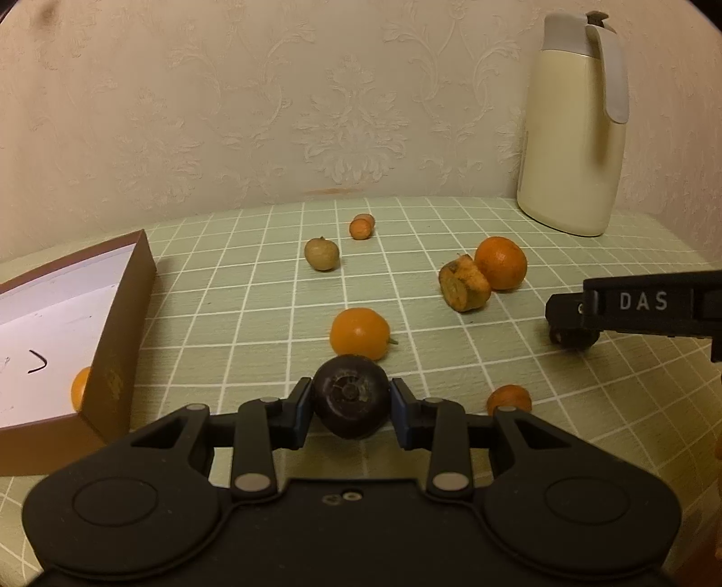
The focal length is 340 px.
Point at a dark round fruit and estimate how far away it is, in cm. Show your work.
Location: (352, 398)
Edge pixels: (348, 354), (354, 438)
Apparent span = sqrt((354 - 348)^2 + (438 - 354)^2) = 84 px
Actual span ≈ 3.6 cm
Depth = focal length * actual span / apparent span = 340 * 3.6 / 84 = 14.6 cm
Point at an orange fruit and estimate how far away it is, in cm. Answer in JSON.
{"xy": [500, 258], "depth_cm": 22.4}
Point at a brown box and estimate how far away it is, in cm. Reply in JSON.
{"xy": [73, 312], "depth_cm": 23.2}
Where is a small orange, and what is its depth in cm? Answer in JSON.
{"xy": [79, 384], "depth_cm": 13.6}
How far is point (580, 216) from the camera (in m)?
0.310
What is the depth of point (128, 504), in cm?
4.5
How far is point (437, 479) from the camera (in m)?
0.061
